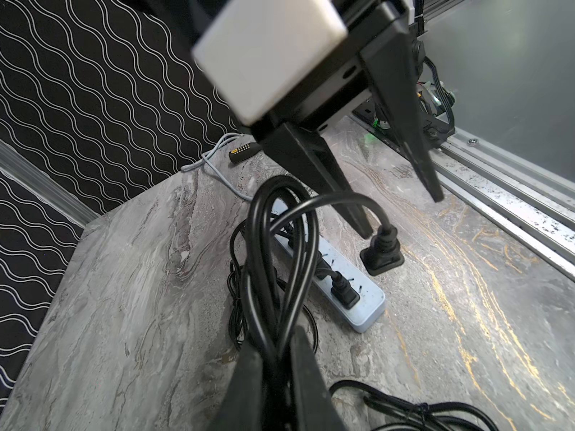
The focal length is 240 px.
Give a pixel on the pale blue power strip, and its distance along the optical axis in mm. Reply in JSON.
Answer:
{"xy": [369, 302], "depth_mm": 246}

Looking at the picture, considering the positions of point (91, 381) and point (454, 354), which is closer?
point (454, 354)

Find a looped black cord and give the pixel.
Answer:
(277,243)

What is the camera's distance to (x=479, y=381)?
0.680 feet

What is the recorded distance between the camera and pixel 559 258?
0.779 ft

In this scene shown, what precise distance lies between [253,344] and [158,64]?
0.64 metres

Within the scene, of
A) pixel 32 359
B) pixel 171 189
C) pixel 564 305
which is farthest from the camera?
pixel 171 189

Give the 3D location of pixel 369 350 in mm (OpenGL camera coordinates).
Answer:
(80, -123, -246)

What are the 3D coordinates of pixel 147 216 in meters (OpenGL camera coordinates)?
(-0.325, 0.000, -0.550)

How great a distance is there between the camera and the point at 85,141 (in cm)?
57.9

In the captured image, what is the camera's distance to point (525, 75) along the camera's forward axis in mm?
387

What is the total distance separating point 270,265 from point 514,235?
0.969 feet

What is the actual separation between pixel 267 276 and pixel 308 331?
0.688 ft

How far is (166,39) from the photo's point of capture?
50.6 cm

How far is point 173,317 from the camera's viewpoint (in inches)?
13.88

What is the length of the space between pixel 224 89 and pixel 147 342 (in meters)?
0.38

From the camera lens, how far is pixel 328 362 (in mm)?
252

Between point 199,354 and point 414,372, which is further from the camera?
point 199,354

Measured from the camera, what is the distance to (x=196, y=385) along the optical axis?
11.17 inches
